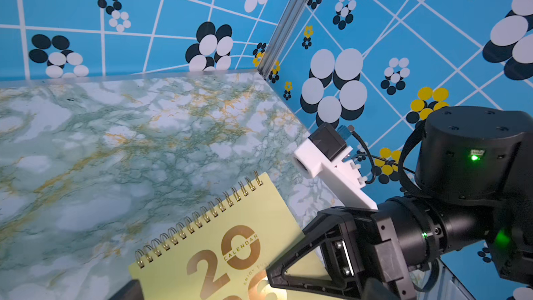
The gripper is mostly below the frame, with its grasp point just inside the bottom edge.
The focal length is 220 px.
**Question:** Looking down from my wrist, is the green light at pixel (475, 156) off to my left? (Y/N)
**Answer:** N

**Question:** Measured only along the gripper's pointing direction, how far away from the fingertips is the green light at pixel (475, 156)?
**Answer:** 87 millimeters

